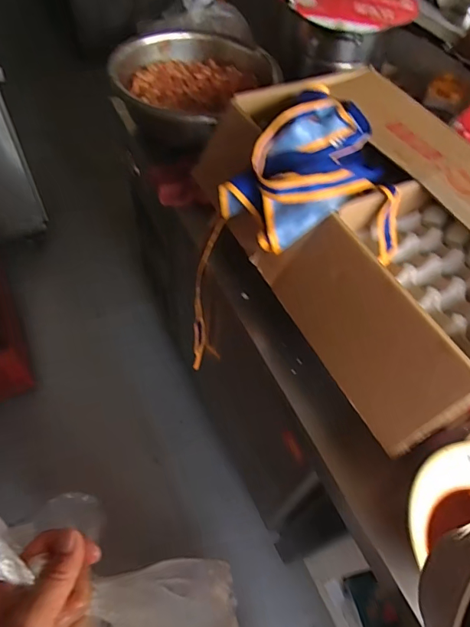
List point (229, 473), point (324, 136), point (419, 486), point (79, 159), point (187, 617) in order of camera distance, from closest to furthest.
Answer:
1. point (187, 617)
2. point (419, 486)
3. point (324, 136)
4. point (229, 473)
5. point (79, 159)

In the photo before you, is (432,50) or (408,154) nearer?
(408,154)

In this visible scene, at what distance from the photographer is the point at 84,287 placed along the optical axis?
1.947m

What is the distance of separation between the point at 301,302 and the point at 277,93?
388 mm

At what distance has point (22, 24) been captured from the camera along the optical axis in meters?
2.027

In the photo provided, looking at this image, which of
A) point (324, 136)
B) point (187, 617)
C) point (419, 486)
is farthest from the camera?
point (324, 136)

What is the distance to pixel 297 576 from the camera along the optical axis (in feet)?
3.791

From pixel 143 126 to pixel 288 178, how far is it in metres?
0.485

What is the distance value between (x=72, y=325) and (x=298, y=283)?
1491 millimetres

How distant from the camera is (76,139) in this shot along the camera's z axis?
241.3 centimetres

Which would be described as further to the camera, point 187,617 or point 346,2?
point 346,2

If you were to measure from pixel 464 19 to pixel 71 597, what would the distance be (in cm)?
129.4

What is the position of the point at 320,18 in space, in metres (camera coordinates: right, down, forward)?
(0.178, -0.614, 0.899)

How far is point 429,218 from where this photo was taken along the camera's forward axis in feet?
2.264

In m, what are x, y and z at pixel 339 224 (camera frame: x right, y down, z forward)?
(0.140, -0.118, 0.577)

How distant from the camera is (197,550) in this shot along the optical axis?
1.229m

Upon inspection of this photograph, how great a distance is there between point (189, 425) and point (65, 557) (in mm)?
1076

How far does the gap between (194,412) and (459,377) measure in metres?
0.979

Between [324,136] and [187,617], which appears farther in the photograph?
[324,136]

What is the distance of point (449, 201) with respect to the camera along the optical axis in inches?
24.18

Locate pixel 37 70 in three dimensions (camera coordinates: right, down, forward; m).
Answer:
(-0.981, -1.205, 2.145)

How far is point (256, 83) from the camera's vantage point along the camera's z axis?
1.012 meters

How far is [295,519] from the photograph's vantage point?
3.391 ft
